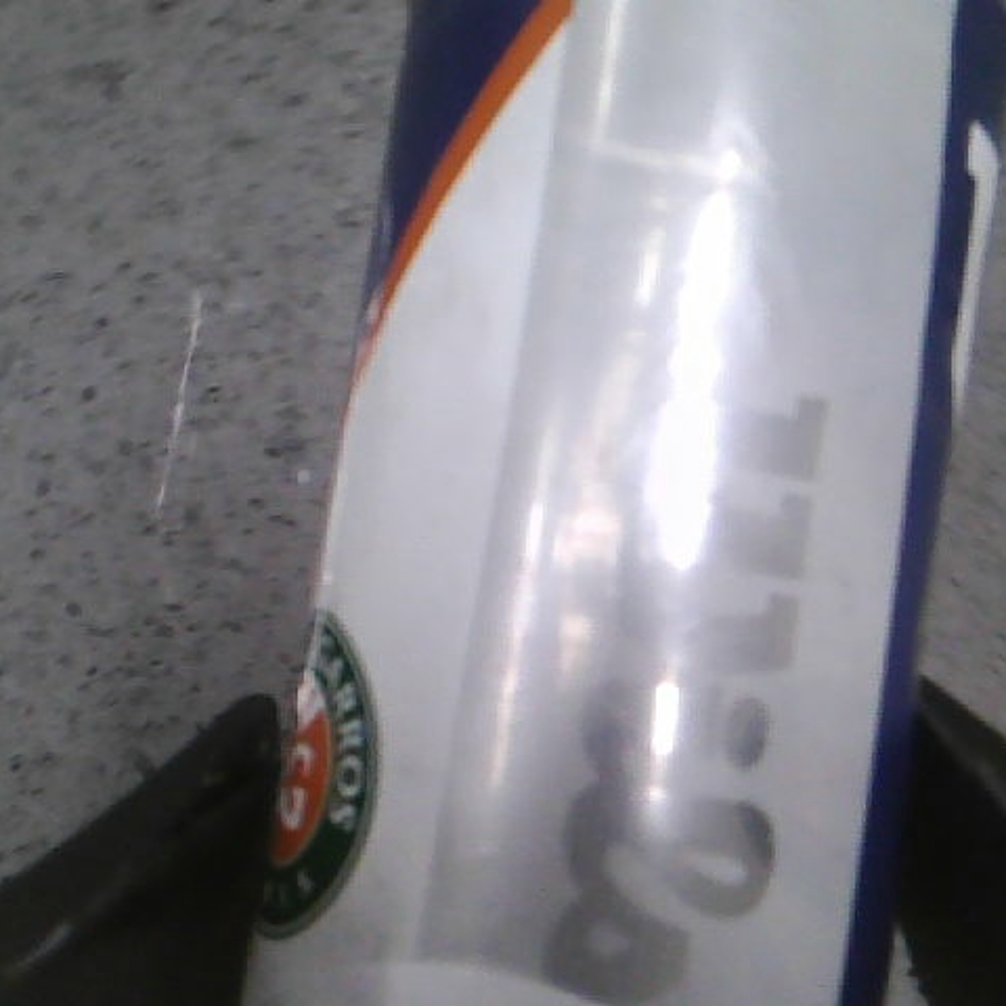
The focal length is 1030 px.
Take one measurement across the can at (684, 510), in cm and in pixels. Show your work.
Actual size ≈ 5.3 cm
Endpoints: (340, 462), (929, 545)
Apparent size = √((929 − 340)² + (545 − 462)²) = 595 px
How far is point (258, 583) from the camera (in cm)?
20.1
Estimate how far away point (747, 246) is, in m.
0.083
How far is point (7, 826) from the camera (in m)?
0.180
